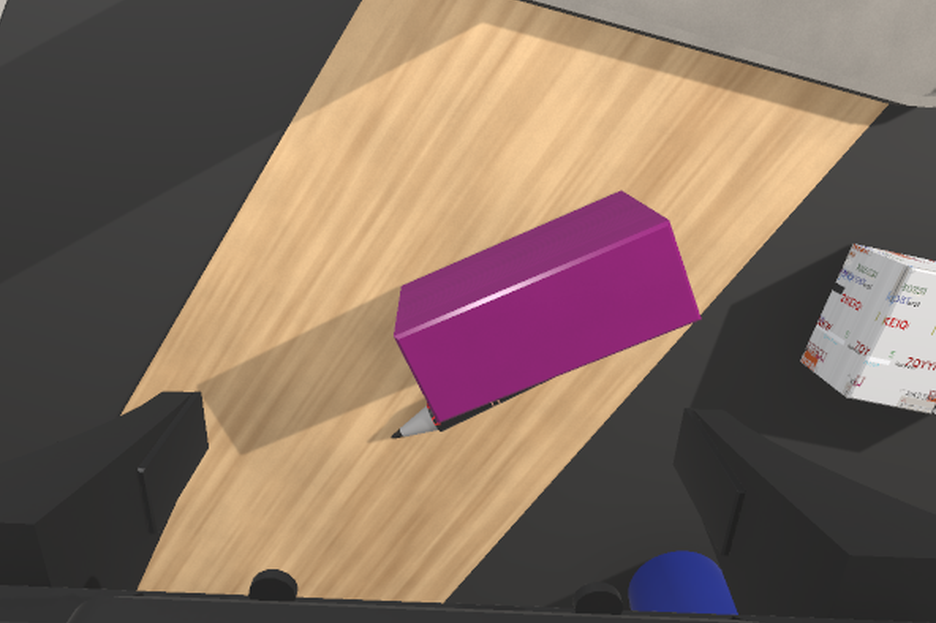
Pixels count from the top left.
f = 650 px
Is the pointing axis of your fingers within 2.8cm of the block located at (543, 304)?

no

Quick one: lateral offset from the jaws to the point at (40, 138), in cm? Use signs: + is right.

-17.5

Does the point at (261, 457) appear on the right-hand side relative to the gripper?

no

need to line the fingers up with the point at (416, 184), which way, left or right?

left

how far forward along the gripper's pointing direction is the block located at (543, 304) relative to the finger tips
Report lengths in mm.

116

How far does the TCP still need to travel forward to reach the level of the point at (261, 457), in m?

0.173

